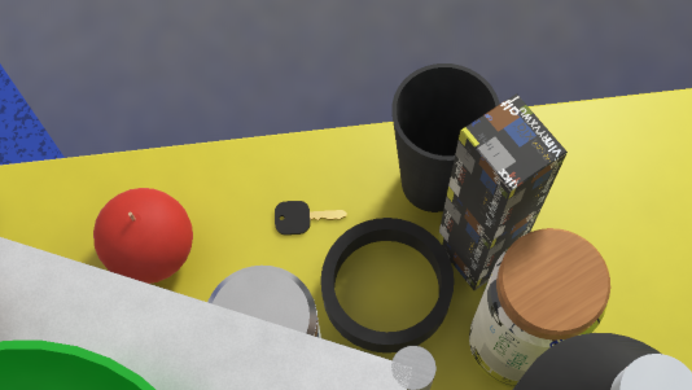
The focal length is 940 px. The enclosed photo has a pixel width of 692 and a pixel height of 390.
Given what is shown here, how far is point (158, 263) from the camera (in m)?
0.643

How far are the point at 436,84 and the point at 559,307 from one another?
18.9cm

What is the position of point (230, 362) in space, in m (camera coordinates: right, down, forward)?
(-0.042, 0.061, 0.344)

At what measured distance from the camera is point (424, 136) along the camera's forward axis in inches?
27.35

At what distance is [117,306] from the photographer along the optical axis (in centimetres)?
35.3

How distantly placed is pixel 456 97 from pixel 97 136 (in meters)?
0.863

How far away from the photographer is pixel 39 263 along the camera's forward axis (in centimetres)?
36.0

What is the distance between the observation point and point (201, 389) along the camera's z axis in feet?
1.116

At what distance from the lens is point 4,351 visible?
0.314 m

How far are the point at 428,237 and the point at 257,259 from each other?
12.7 centimetres

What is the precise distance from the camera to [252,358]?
0.344 meters

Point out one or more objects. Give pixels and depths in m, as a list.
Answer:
- jar (538, 301): 0.527 m
- cup (436, 127): 0.687 m
- key (299, 217): 0.702 m

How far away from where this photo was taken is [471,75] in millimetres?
621

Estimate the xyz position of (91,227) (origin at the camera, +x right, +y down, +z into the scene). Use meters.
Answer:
(-0.187, 0.024, 0.704)
